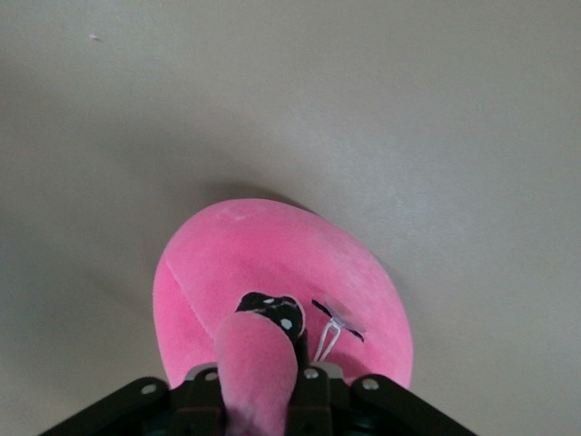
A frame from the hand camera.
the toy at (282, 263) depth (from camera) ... 0.23 m
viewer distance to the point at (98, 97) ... 0.29 m
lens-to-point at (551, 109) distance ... 0.27 m
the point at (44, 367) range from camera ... 0.32 m
